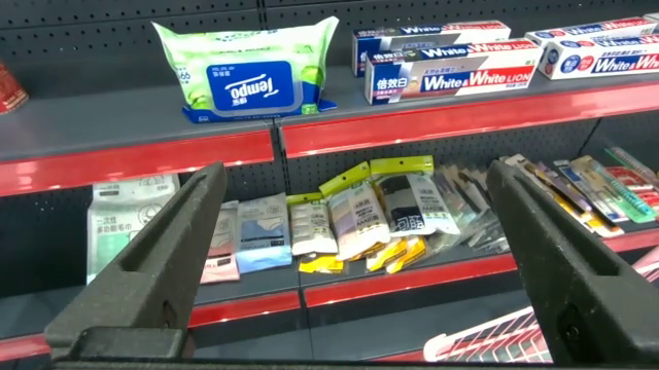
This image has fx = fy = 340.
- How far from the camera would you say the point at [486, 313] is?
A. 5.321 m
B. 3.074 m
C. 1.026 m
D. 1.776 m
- C. 1.026 m
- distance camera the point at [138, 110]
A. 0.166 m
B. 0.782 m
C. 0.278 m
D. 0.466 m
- D. 0.466 m
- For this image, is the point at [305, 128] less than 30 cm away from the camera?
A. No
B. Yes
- A. No
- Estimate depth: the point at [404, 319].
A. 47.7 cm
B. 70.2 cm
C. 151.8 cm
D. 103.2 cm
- D. 103.2 cm
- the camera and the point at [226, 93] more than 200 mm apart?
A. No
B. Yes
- B. Yes
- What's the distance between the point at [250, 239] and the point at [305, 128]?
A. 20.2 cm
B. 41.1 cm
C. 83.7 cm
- B. 41.1 cm
